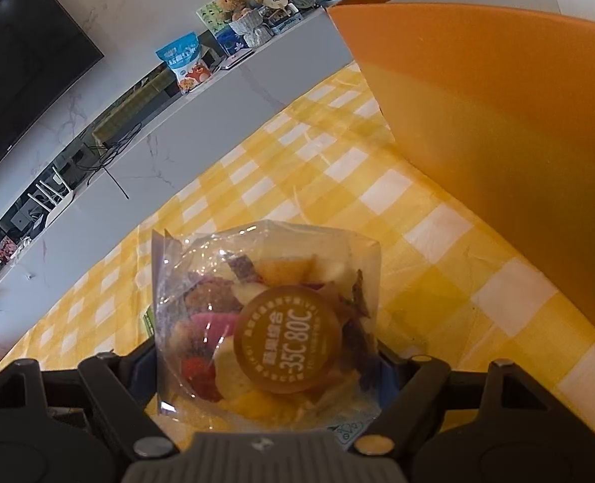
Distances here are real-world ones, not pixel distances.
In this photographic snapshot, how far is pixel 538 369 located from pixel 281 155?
28.2 centimetres

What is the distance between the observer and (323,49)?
1.423m

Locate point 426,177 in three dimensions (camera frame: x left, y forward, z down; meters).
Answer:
(-0.079, 0.220, -0.039)

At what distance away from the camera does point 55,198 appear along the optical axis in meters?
1.485

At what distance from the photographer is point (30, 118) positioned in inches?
49.39

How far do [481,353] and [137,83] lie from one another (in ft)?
5.626

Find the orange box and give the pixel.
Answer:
[522,112]

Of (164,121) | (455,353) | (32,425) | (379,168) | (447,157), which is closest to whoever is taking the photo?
(32,425)

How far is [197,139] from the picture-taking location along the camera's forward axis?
4.727 ft

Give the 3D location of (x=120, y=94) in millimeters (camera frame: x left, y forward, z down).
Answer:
(777, 1454, -666)

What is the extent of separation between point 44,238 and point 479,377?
1.722 metres

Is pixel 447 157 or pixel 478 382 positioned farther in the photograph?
pixel 447 157

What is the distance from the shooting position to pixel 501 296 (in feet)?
0.476

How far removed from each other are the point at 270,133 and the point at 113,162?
122.9 cm

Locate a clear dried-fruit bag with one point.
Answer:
(266, 312)

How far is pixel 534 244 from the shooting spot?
0.440ft

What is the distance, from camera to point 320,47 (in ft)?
4.642

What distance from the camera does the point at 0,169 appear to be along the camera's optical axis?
1.349 m

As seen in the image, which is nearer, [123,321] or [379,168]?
[379,168]
